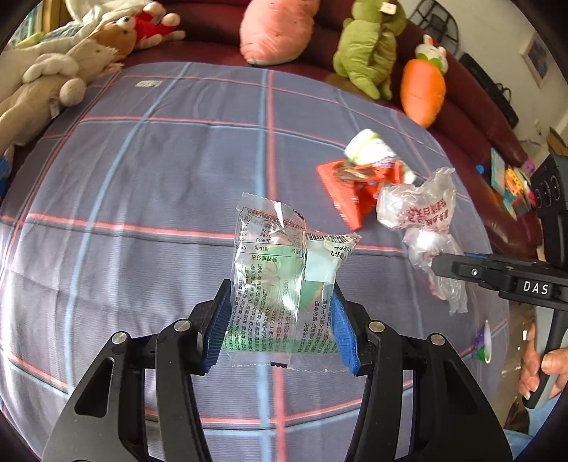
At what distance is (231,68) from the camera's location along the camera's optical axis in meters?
0.356

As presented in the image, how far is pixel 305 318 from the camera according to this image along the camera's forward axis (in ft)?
0.327

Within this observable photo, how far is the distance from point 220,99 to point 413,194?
0.296m

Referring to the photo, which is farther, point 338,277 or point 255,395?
point 338,277

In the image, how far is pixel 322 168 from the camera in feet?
0.793

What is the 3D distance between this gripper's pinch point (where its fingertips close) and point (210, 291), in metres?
0.059

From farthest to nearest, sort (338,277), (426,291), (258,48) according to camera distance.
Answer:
(258,48) → (426,291) → (338,277)

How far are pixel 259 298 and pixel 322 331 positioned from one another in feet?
0.120

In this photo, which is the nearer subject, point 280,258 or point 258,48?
point 280,258

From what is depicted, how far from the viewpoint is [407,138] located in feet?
1.357

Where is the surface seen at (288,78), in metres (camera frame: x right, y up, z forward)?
(0.024, 0.324, 0.382)

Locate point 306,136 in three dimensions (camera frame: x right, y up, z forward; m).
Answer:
(0.041, 0.132, 0.285)

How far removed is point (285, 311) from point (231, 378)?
83 millimetres

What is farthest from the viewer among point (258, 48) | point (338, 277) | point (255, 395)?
point (258, 48)

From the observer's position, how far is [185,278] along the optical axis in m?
0.157

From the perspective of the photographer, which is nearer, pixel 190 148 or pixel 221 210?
pixel 221 210

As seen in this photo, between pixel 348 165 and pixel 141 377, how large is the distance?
0.250 metres

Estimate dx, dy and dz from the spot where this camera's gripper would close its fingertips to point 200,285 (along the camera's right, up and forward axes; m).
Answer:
(-0.059, -0.008, 0.028)

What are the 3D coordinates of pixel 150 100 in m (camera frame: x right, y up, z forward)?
(-0.196, 0.202, 0.250)

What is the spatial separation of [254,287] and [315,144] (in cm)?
23.9

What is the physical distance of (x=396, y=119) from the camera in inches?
17.81

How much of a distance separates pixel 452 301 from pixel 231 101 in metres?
0.402

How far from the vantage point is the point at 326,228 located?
215mm

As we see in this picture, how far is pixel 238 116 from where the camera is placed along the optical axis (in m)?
0.271

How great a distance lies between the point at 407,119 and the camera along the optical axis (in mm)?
482

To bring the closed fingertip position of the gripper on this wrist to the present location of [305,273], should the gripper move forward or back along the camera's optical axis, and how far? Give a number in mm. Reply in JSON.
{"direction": "back", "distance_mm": 29}

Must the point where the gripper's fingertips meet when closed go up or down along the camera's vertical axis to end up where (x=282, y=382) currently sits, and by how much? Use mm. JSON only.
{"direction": "down", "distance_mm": 79}
